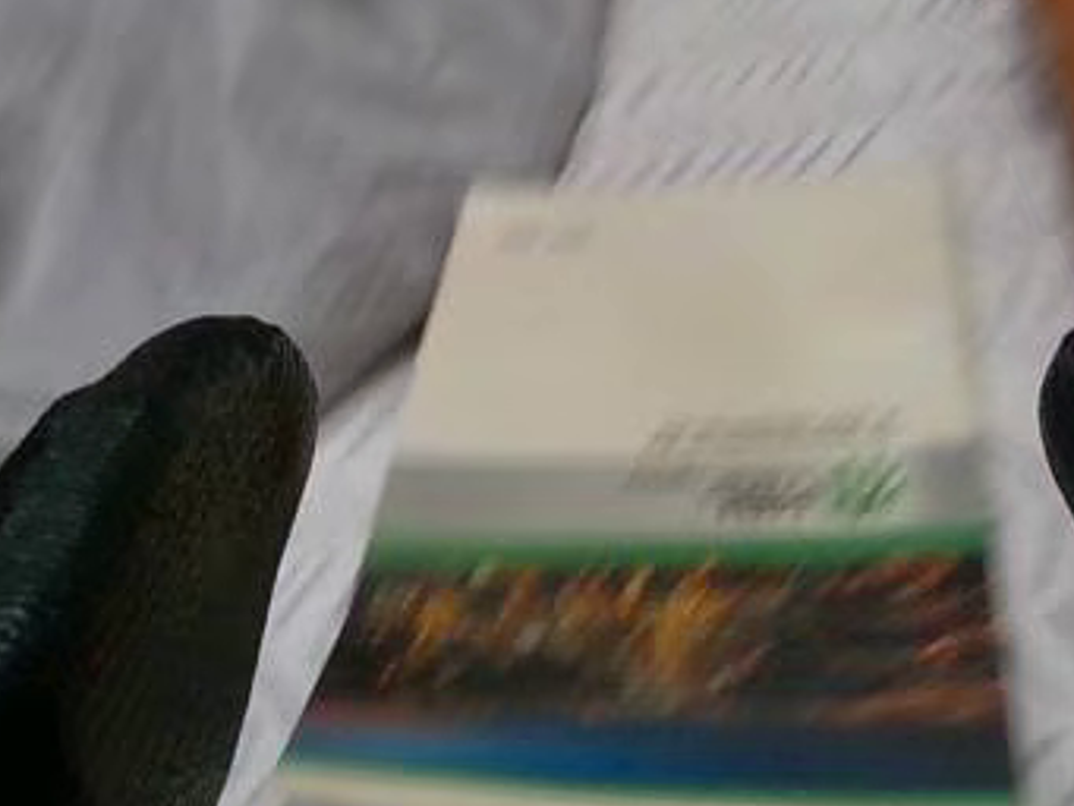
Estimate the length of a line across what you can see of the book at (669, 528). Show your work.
True span: about 20.5 cm
Endpoints: (376, 528), (990, 528)
Apparent span = 990 - 376 = 614 px
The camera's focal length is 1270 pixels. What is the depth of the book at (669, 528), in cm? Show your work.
Depth = focal length * true span / apparent span = 1270 * 20.5 / 614 = 42.4 cm
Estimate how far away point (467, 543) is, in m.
0.431
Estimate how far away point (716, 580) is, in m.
0.398
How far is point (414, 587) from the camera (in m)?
0.420
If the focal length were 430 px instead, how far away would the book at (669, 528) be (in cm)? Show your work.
Depth = focal length * true span / apparent span = 430 * 20.5 / 614 = 14.4 cm
